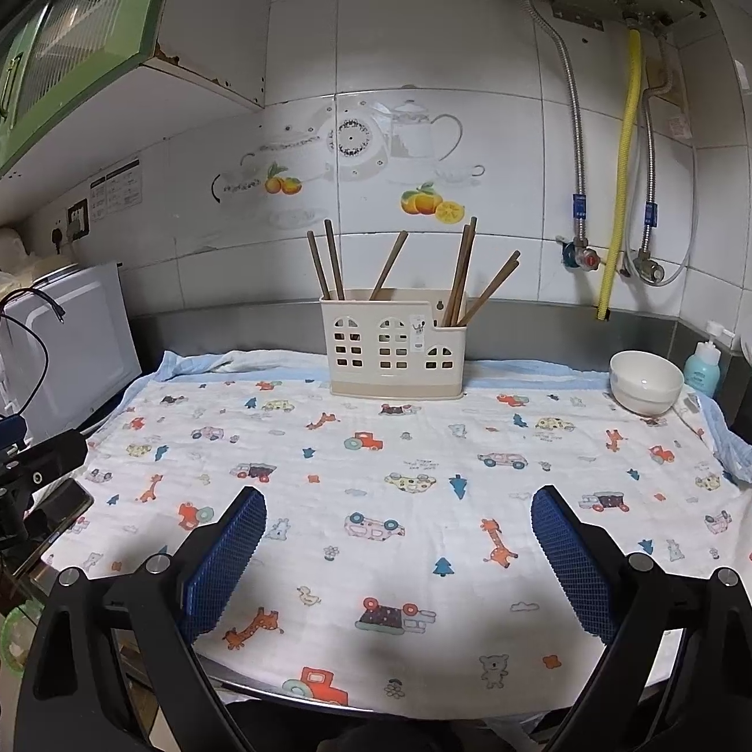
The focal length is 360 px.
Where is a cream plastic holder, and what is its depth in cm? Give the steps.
Location: (389, 348)
Opposite edges: (326, 342), (464, 345)
Span in pixels = sqrt((464 - 326)**2 + (345 - 342)**2) = 138 px
Physical span ~ 18.9 cm
Distance = focal length * physical span / span in pixels = 360 * 18.9 / 138 = 49.3 cm
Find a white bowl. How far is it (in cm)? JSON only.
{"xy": [642, 374], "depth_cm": 48.0}
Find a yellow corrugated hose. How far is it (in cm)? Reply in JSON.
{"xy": [620, 176], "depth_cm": 39.6}
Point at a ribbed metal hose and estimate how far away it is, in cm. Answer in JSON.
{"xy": [581, 222], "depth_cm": 46.0}
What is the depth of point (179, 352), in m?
0.62
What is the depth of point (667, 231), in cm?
45.9
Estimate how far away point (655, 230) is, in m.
0.46
